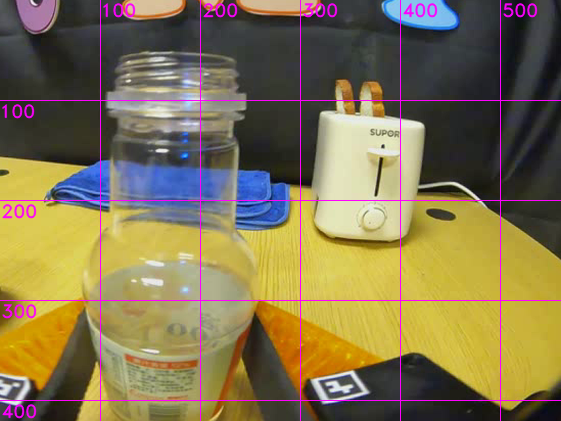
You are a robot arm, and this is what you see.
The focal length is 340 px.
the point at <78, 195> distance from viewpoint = 40.7 cm.
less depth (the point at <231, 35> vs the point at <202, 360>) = The point at <202, 360>.
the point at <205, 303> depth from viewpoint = 9.2 cm.
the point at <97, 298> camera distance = 8.6 cm.
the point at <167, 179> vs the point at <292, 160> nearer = The point at <167, 179>.
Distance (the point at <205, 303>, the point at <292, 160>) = 53.7 cm.
